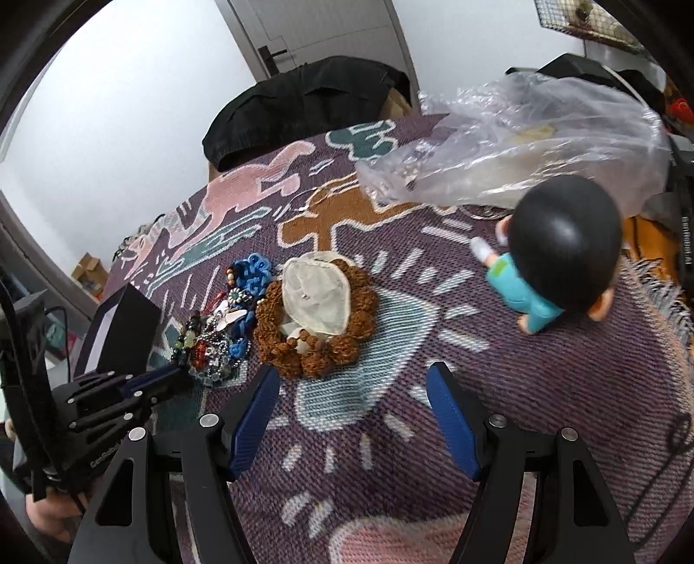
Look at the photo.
Question: Estimate depth: pixel (446, 343). Measure in millimetres.
Answer: Approximately 148 mm

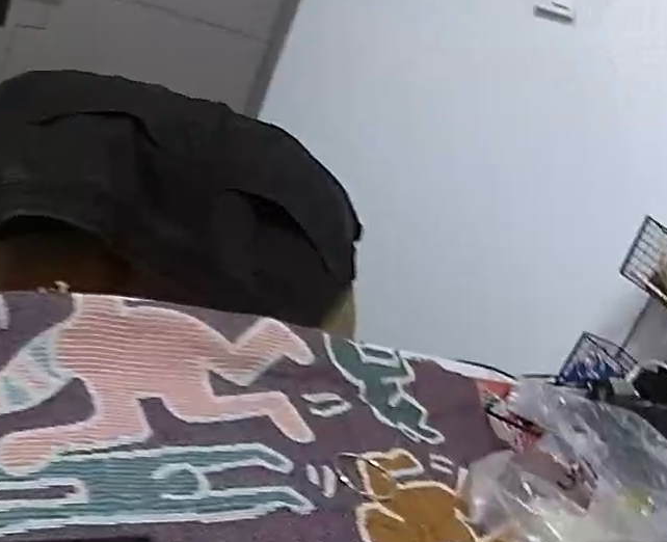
Question: Estimate depth: pixel (315, 316). Measure in millimetres.
Answer: Approximately 707 mm

